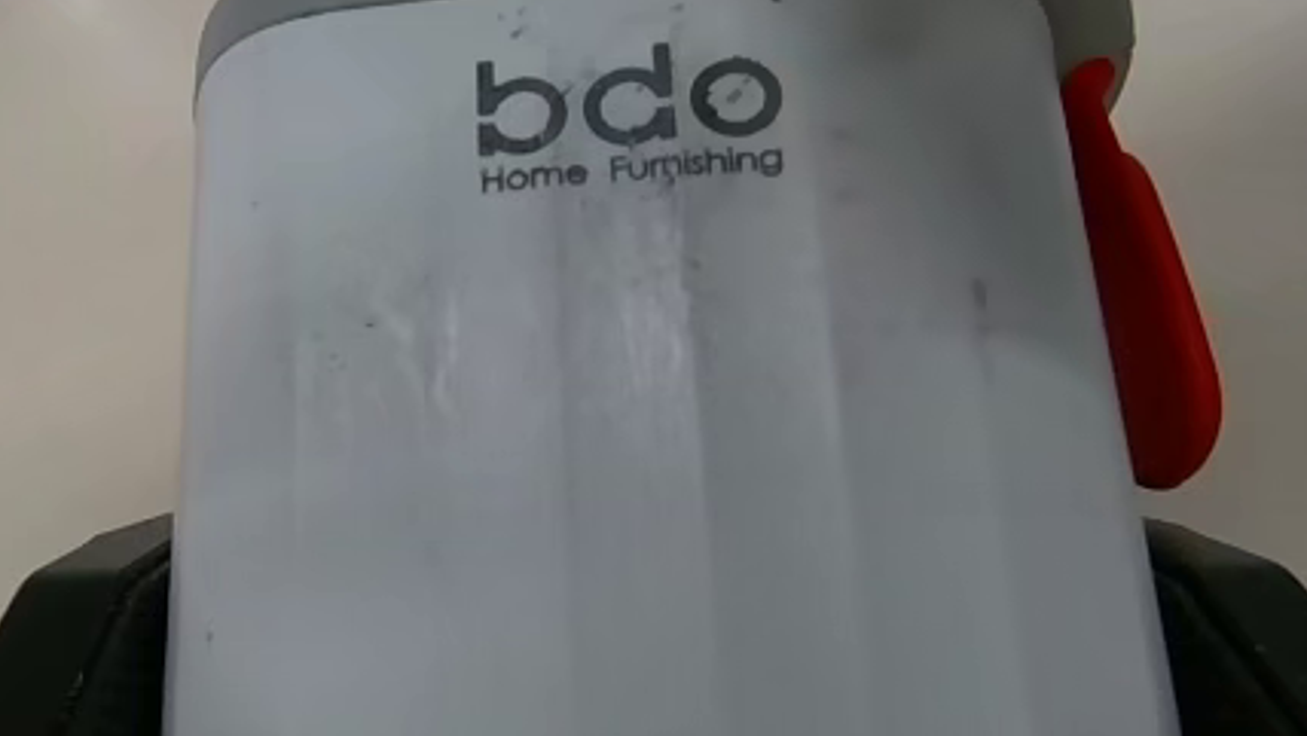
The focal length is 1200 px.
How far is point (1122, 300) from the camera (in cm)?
8.9
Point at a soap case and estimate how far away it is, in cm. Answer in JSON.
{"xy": [661, 532], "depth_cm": 6.6}
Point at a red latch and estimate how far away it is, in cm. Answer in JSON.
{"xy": [1140, 322], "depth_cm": 8.9}
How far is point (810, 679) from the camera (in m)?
0.064
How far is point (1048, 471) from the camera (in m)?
0.069
